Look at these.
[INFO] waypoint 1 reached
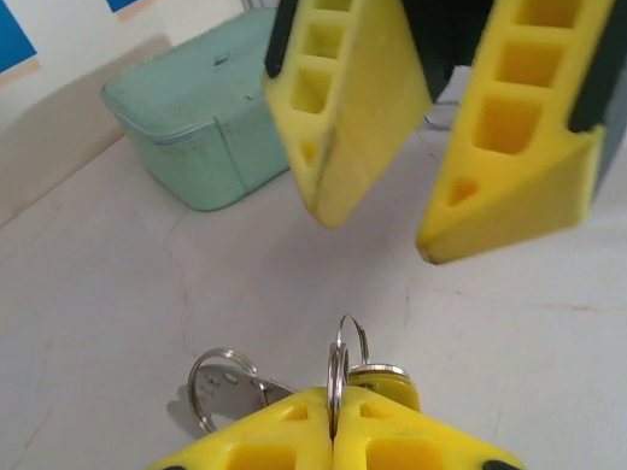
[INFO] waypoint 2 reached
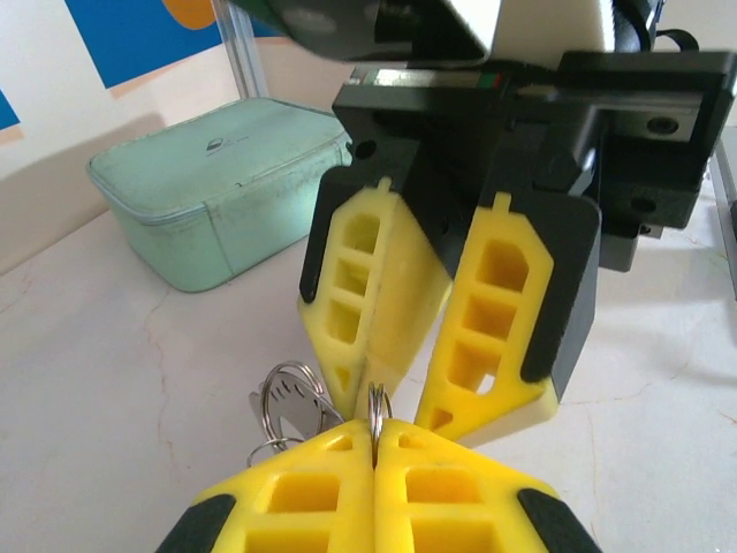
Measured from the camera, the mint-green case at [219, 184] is 42.2 cm away.
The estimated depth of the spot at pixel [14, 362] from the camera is 39.4 cm.
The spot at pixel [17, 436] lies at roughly 33.0 cm from the camera.
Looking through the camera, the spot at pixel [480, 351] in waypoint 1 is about 28.2 cm away.
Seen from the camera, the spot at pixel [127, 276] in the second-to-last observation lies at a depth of 42.4 cm.
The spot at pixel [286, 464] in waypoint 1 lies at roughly 7.2 cm from the camera.
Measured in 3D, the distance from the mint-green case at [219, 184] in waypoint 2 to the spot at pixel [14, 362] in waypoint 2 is 23.7 cm.
